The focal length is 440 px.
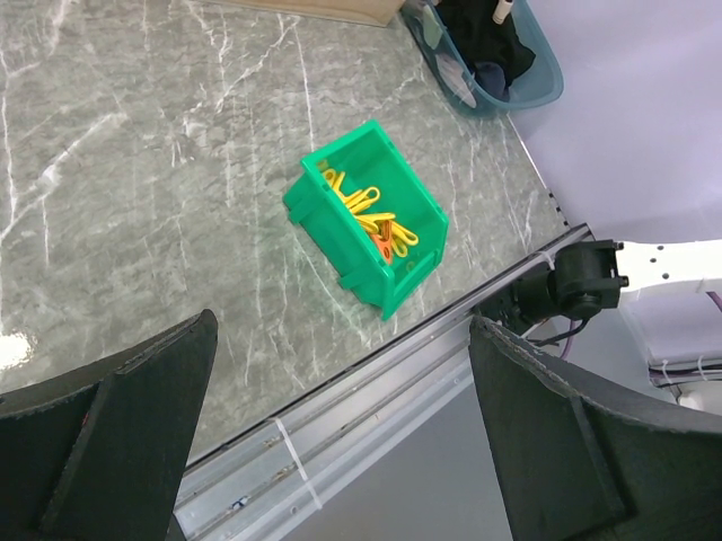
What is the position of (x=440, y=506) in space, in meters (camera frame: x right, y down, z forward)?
(0.087, 0.249, 0.468)

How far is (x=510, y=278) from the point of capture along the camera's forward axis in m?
0.65

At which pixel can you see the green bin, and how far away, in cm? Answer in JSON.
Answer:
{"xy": [359, 263], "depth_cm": 45.1}

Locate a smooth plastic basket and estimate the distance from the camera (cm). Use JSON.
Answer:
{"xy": [540, 70], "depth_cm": 76.3}

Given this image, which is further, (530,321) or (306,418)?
(530,321)

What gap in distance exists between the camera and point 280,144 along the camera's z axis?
0.50 meters

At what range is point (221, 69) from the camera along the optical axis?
490mm

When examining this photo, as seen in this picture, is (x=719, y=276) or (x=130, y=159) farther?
(x=719, y=276)

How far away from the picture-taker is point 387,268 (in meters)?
0.42

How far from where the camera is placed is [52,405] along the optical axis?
0.07 metres

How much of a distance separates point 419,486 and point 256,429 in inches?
7.45

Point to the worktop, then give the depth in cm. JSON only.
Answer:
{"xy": [170, 169], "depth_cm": 42.3}

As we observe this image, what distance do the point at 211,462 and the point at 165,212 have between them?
0.23 m

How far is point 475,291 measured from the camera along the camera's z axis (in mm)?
607

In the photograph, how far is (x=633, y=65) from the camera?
2.276 ft

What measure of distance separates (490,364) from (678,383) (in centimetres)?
84.0

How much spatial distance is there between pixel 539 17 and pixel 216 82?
1.982 ft

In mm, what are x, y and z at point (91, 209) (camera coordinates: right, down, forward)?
(-228, -55, 374)

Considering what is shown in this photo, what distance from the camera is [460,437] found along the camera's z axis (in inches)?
20.12

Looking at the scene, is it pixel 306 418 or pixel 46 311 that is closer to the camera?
pixel 46 311
